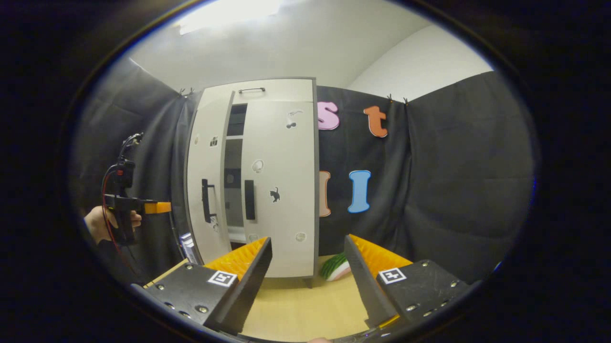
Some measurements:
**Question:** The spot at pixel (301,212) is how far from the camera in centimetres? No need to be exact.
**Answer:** 52 cm

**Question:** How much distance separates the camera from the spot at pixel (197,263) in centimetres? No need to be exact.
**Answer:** 43 cm

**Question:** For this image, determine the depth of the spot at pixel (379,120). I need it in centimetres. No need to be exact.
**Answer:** 100 cm

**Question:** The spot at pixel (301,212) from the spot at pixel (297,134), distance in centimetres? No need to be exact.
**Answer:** 32 cm

